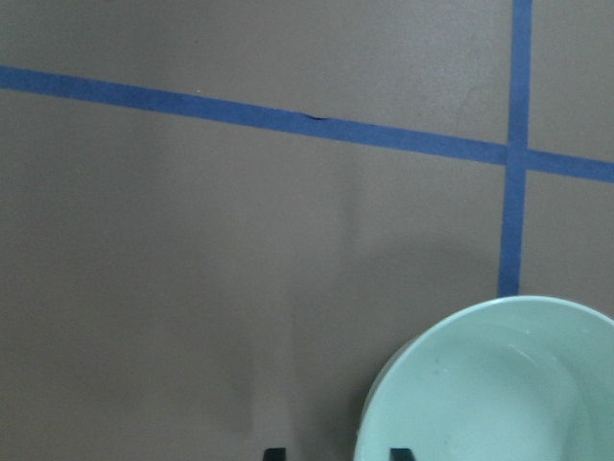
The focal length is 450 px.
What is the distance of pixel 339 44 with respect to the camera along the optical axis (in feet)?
0.67

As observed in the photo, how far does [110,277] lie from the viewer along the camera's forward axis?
7.26 inches

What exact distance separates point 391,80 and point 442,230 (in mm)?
73

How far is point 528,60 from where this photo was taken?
21.3 cm

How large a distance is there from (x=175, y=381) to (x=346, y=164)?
0.12 meters

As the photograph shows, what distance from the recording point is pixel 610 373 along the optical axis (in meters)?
0.17

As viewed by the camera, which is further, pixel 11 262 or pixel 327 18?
pixel 327 18

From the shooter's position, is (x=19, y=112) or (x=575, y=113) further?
(x=575, y=113)

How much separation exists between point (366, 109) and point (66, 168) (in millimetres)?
133

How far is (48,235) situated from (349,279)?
0.418 ft

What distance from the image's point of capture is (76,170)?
0.19 m

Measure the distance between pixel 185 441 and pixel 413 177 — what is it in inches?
5.79

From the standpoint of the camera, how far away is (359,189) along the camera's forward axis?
198 mm

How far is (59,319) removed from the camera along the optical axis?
0.18 m

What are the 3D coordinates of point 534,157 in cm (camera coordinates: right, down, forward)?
(10.6, -3.5, 20.7)

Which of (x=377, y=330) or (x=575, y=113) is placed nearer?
(x=377, y=330)

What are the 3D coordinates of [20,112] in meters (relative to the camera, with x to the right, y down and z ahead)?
(-0.122, -0.051, 0.189)

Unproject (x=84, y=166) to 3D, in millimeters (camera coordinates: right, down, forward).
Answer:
(-94, -28, 189)

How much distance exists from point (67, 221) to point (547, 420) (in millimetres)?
219

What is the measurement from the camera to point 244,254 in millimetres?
190

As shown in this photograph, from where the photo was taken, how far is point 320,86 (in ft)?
0.66
